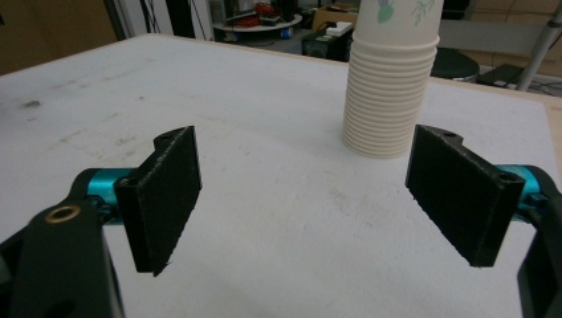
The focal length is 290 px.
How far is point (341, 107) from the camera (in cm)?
37.2
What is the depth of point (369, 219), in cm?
22.6
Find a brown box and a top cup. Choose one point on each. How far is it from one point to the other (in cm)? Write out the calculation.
Brown box: at (346, 13), depth ≈ 250.7 cm
Top cup: at (396, 23), depth ≈ 21.5 cm
Gap in the image plane ≈ 126.1 cm
Depth gap = 250.7 - 21.5 = 229.2 cm
Distance = √(gap in the image plane² + depth gap²) = √(126.1² + 229.2²) = 261.6 cm
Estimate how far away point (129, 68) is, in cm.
52.3
